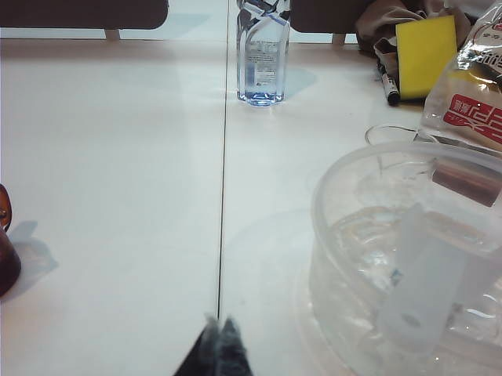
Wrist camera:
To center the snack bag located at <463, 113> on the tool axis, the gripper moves 8.0 inches to the right and 1.5 inches down.
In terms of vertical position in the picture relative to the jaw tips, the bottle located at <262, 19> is further up.
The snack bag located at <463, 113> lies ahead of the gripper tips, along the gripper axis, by 10.8 inches.
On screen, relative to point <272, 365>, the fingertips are higher.
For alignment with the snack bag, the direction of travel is right.
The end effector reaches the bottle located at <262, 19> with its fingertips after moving 0.3 inches to the right, 1.3 inches up and 14.4 inches forward.
